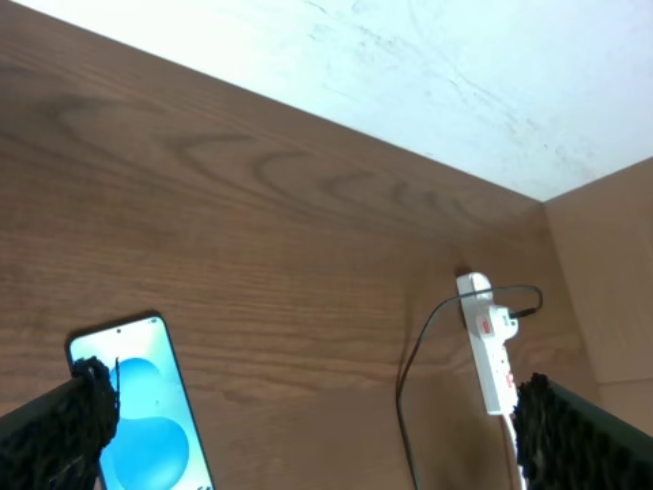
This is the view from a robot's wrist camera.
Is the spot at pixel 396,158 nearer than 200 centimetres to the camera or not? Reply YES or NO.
YES
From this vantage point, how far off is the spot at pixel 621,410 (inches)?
34.6 inches
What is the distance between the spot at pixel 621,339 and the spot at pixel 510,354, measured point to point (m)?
0.331 metres
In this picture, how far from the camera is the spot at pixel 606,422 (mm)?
75 millimetres
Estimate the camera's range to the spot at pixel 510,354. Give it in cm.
72.6 centimetres
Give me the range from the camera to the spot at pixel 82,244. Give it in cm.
35.0 centimetres
